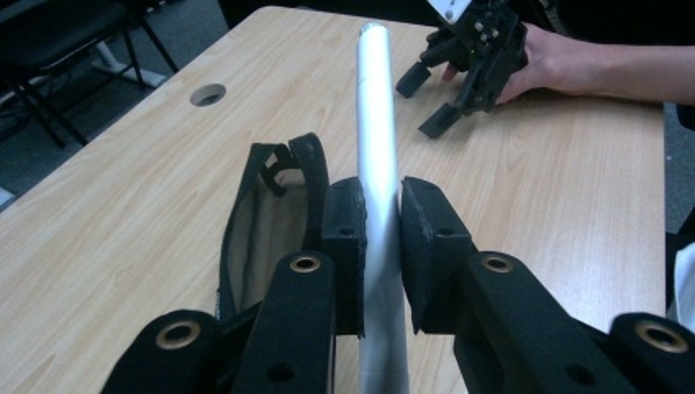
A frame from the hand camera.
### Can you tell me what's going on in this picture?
A black gripper is closed around or lined up with a long white tube above a wooden table, with an open dark pouch beside it and a person's hand at another black gripper in the background.

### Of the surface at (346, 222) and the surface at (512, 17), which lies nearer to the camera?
The surface at (346, 222)

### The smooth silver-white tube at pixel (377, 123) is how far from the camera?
Approx. 112 mm

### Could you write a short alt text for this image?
Black gripper jaws on either side of a white tube over a light wood table.

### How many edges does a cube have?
Twelve edges

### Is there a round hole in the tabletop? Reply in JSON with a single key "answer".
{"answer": "yes"}

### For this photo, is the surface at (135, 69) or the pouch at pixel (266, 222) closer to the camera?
The pouch at pixel (266, 222)

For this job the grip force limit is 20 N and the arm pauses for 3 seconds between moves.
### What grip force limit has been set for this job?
The grip force limit is 20 N.

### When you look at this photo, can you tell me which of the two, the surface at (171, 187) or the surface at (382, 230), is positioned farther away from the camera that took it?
The surface at (171, 187)

